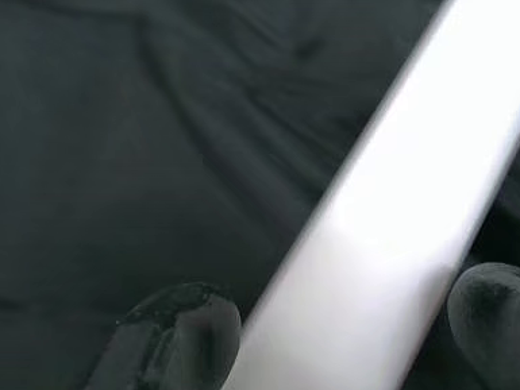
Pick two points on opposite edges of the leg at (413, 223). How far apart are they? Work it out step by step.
True size ~ 3.3 cm
Edges: (332, 183), (466, 249)
Size in the image = sqrt((466 - 332)**2 + (249 - 183)**2) = 149 px
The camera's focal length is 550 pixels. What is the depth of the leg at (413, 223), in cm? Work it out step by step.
Depth = focal length * true size / size in the image = 550 * 3.3 / 149 = 12.2 cm
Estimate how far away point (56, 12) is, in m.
0.203
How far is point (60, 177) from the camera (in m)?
0.167
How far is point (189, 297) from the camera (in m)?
0.086
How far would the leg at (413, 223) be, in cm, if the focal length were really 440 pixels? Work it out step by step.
Depth = focal length * true size / size in the image = 440 * 3.3 / 149 = 9.7 cm
